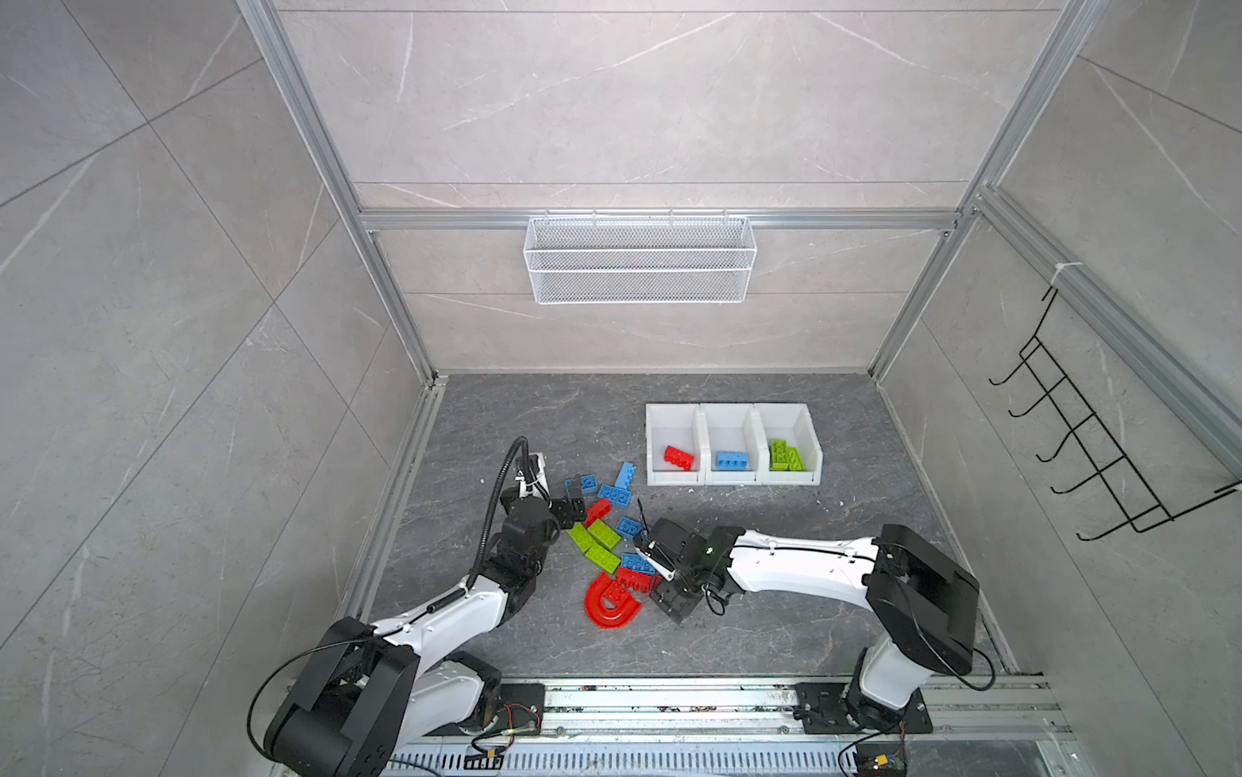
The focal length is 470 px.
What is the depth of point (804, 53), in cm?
74.3
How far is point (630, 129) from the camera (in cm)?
81.8
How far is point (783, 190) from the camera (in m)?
0.910
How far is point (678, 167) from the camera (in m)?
0.871
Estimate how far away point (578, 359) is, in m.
1.251
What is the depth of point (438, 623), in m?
0.511
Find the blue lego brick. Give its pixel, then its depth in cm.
(725, 460), 103.6 cm
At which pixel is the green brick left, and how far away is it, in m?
(578, 533), 0.936 m
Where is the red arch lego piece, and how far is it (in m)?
(626, 608), 0.846 m
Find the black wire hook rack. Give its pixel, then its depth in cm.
(1145, 511), 58.9 cm
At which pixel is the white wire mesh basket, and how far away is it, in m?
(722, 265), 0.901 m
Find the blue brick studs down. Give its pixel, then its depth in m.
(620, 498), 0.976 m
